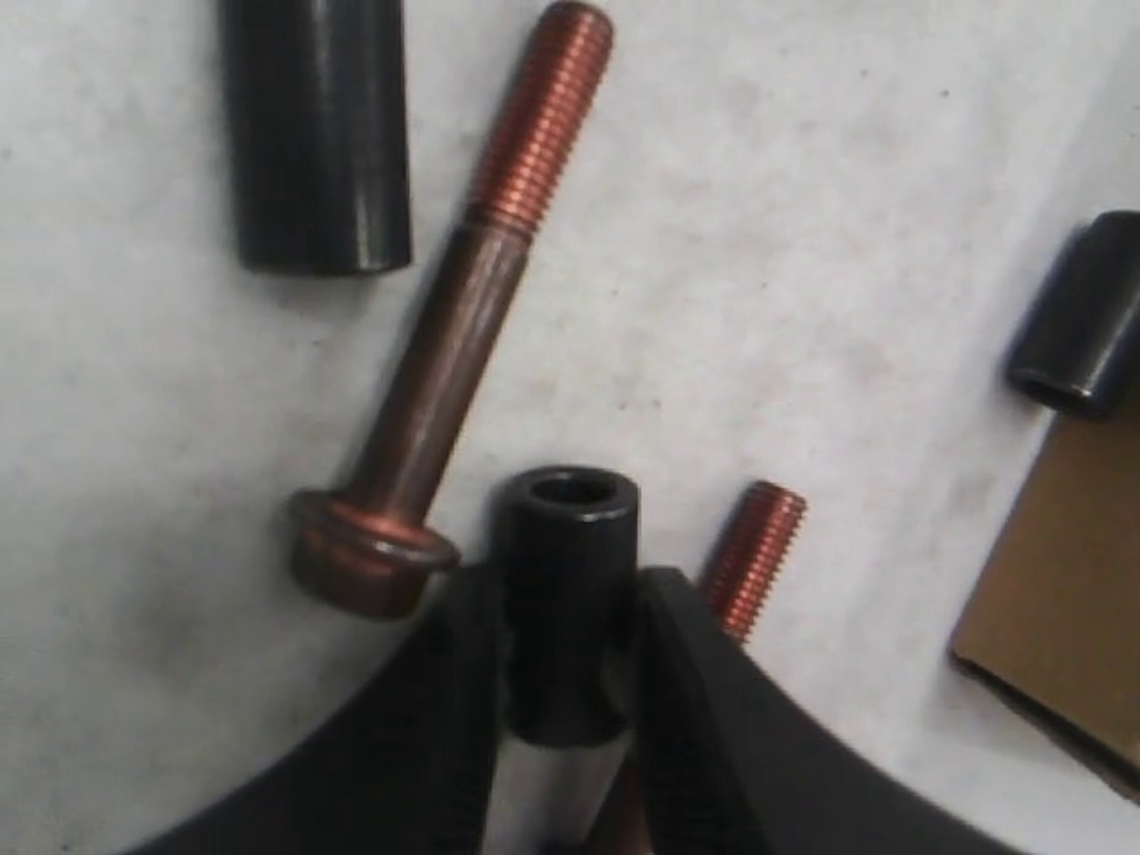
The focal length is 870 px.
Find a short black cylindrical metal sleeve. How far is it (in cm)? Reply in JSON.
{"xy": [567, 524], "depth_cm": 10.6}
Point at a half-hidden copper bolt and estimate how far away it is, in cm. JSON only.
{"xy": [752, 554], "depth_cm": 13.0}
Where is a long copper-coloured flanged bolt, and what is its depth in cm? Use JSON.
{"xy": [447, 357], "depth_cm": 10.0}
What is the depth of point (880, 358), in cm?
14.3
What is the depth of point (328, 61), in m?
0.082
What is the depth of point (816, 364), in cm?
13.7
